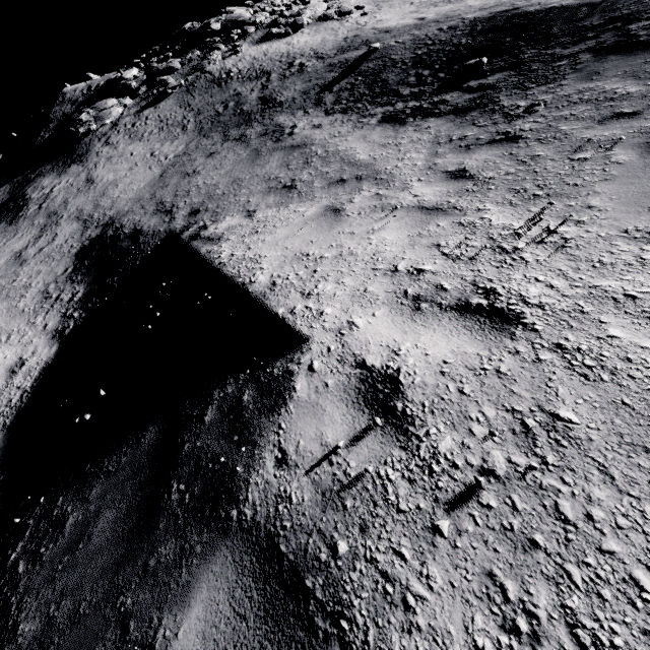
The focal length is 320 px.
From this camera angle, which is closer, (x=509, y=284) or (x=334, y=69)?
(x=509, y=284)

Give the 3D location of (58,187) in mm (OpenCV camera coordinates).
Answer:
(-11113, -5736, 13547)

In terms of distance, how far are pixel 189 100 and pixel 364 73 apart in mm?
9574

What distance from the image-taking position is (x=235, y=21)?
20.2 m

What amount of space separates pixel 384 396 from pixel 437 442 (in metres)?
0.43

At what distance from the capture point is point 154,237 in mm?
8383

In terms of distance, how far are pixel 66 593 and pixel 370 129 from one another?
8.92 metres

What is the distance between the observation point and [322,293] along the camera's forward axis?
3279 millimetres

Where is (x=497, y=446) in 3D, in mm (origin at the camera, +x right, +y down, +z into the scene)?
(922, 650, 1741)

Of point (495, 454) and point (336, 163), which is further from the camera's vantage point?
point (336, 163)

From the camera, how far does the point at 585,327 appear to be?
2.12 metres

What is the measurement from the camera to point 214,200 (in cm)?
835

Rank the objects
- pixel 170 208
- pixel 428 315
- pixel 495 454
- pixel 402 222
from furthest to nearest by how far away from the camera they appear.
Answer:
pixel 170 208, pixel 402 222, pixel 428 315, pixel 495 454

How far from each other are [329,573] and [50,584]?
2438mm

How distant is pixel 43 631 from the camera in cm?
220

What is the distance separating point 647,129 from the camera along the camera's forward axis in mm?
3803

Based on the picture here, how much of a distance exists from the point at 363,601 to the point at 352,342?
1.55 metres

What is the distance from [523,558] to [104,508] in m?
3.12

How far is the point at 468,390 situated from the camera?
200cm

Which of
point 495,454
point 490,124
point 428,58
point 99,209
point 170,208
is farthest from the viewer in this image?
point 99,209

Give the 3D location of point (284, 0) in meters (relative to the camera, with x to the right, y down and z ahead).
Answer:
(-2.73, -22.12, 22.16)

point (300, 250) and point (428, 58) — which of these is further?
point (428, 58)

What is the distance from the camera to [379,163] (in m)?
6.16
